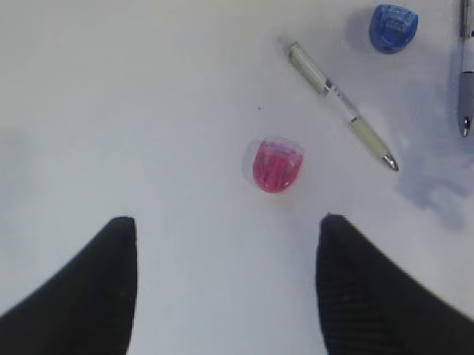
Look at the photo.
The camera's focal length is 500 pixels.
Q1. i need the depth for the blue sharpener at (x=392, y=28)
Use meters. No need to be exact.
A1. Roughly 0.43 m

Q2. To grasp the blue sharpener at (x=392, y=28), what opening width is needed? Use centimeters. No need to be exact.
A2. Roughly 4 cm

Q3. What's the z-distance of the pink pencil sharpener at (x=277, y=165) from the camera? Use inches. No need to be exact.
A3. Roughly 16 in

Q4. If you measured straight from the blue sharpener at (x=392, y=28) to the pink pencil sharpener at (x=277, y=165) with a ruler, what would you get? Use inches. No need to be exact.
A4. Roughly 6 in

